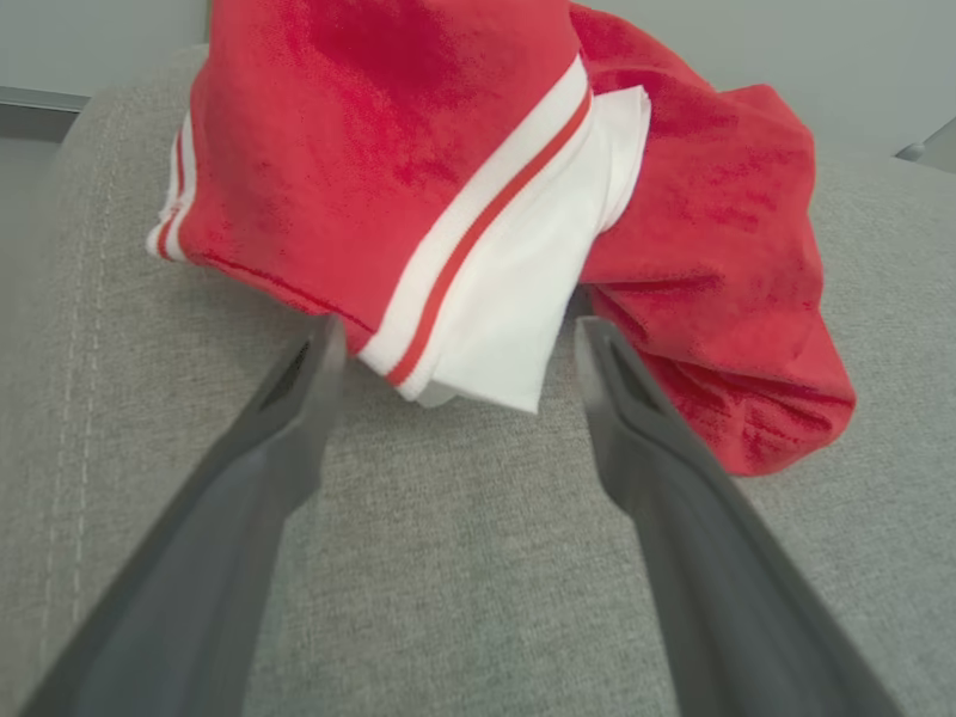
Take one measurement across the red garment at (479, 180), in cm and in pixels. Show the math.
Real size: about 21.3 cm
Opposite edges: (211, 28), (851, 391)
Apparent size = sqrt((851 - 211)^2 + (391 - 28)^2) = 736 px
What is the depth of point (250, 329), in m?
0.18
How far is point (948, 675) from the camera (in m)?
0.16
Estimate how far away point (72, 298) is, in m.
0.19
